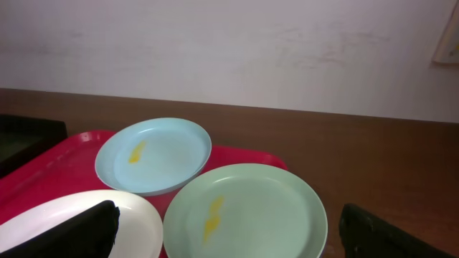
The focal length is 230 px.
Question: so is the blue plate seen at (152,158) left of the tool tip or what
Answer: yes

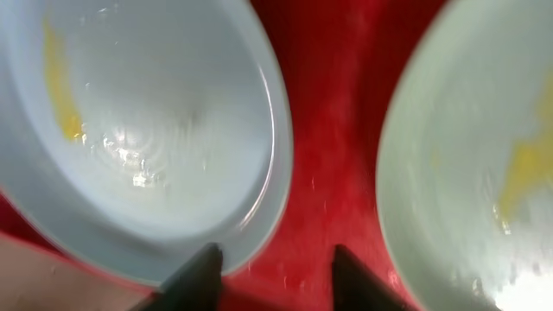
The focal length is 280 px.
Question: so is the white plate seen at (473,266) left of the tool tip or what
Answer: no

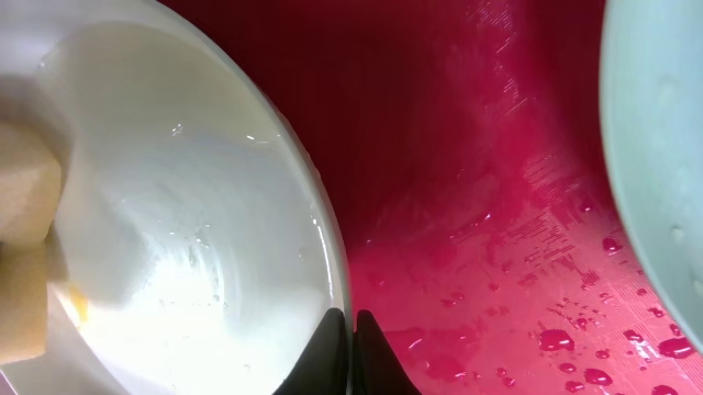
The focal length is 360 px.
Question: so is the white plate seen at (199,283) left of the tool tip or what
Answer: yes

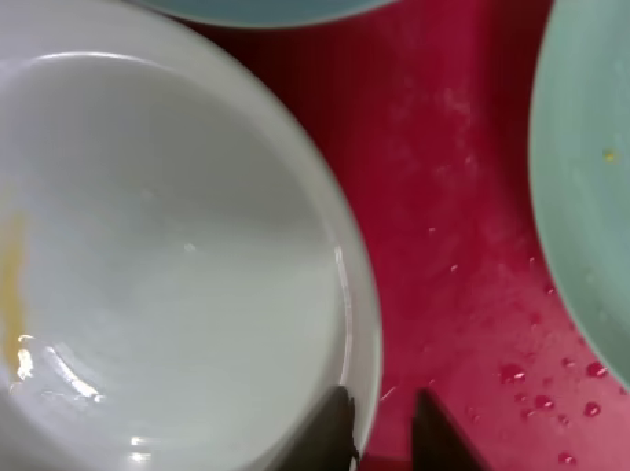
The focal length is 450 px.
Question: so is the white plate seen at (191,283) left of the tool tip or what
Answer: yes

